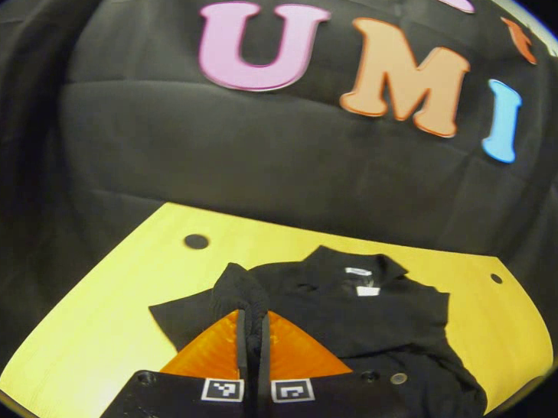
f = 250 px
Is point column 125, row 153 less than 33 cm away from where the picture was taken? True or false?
False.
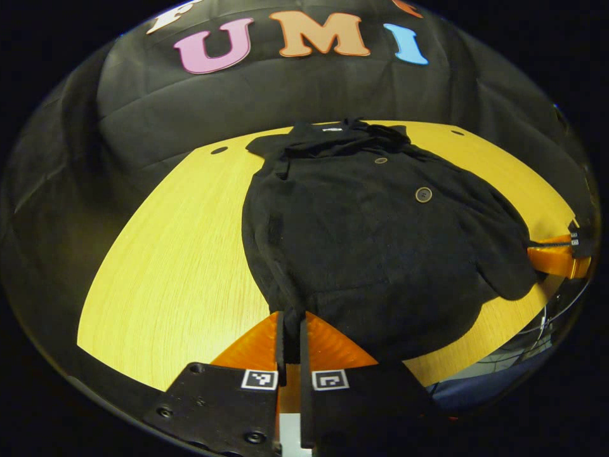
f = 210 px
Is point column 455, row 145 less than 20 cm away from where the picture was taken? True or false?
False.
